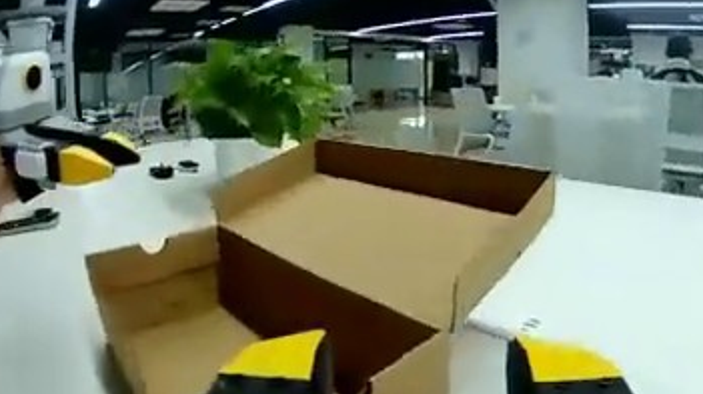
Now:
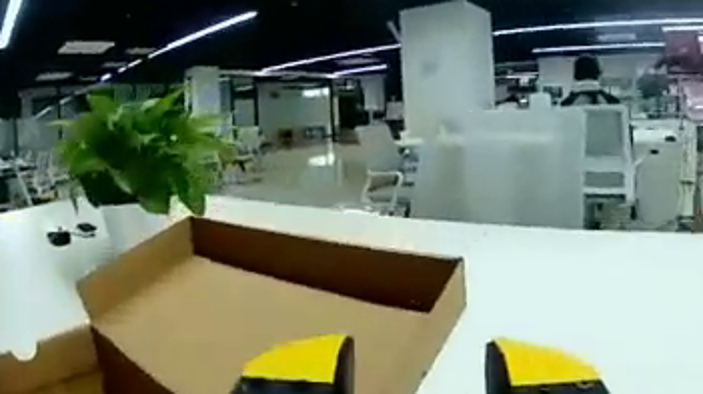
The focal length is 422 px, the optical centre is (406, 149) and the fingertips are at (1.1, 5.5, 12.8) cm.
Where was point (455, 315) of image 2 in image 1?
[541, 220]
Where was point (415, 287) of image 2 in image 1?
[507, 194]
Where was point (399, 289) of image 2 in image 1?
[493, 195]
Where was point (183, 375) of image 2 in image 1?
[308, 262]
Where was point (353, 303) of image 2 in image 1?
[452, 206]
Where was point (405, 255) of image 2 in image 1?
[505, 167]
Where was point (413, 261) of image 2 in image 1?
[511, 171]
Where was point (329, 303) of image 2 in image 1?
[433, 207]
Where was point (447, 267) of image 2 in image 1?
[539, 177]
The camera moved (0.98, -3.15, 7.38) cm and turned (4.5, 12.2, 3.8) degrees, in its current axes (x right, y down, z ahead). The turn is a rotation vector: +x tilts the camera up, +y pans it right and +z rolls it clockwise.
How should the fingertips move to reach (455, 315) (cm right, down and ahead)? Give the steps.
In image 1: (541, 220)
Lens distortion: too large to triangulate
Depth by eye ≈ 23.9 cm
Right of the camera ≈ 3.0 cm
Down from the camera ≈ 10.0 cm
From the fingertips = (right, down, depth) − fingertips = (3.0, 10.0, 23.9) − (1.1, 5.5, 12.8) = (1.9, 4.5, 11.1) cm
Is that point where the fingertips would close? no
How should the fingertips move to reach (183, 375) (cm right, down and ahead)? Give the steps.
In image 1: (308, 262)
Lens distortion: too large to triangulate
Depth by eye ≈ 22.0 cm
Right of the camera ≈ -14.8 cm
Down from the camera ≈ 15.0 cm
From the fingertips = (right, down, depth) − fingertips = (-14.8, 15.0, 22.0) − (1.1, 5.5, 12.8) = (-15.9, 9.5, 9.2) cm
Is that point where the fingertips would close? no
